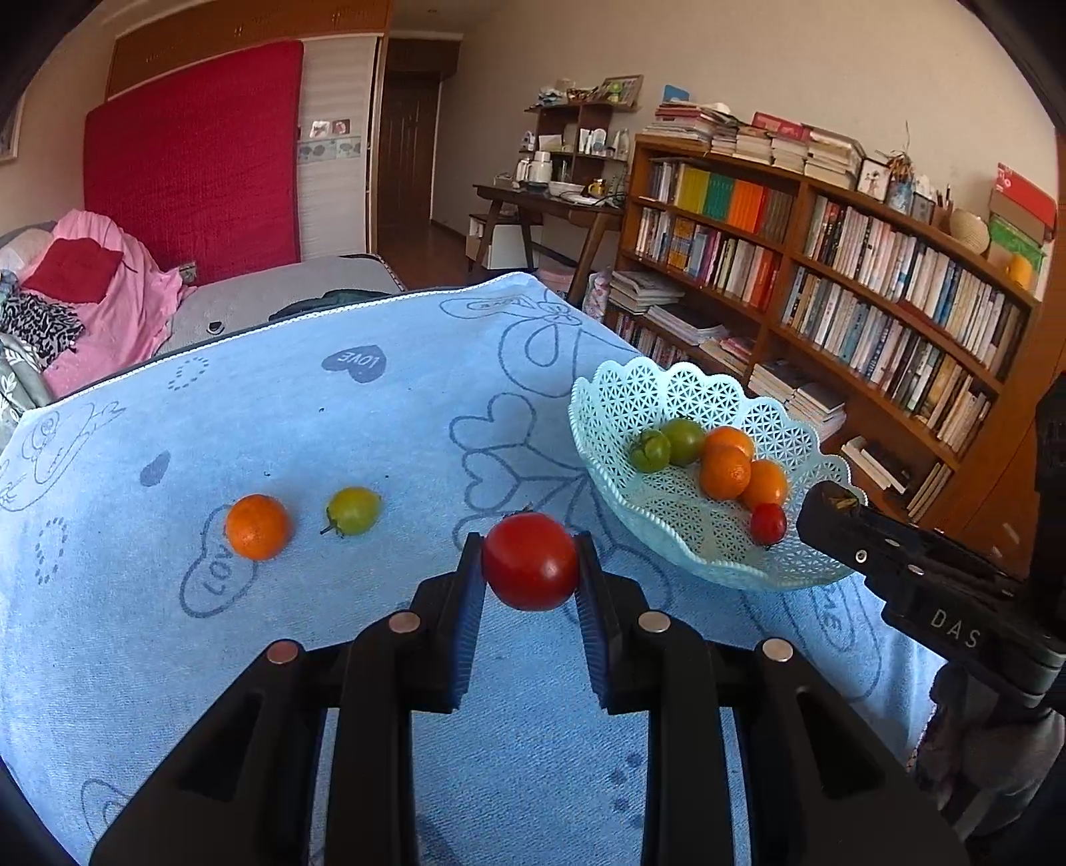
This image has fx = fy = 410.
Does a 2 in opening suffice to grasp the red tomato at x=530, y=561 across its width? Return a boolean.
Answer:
True
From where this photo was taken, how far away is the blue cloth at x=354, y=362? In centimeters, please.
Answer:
About 36.7 cm.
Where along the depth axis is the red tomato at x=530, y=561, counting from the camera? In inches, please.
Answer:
It's 4.1 in away.
